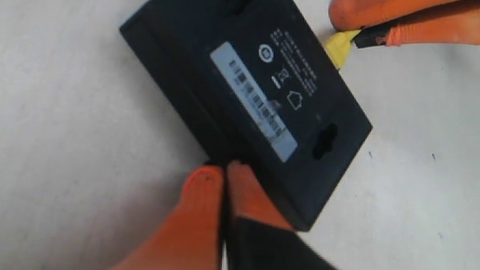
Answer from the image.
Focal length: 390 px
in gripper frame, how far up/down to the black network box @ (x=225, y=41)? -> 4.3 centimetres up
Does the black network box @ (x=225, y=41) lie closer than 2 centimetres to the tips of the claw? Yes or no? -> no
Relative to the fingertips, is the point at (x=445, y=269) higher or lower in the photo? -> lower
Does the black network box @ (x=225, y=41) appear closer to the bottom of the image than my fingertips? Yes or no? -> no
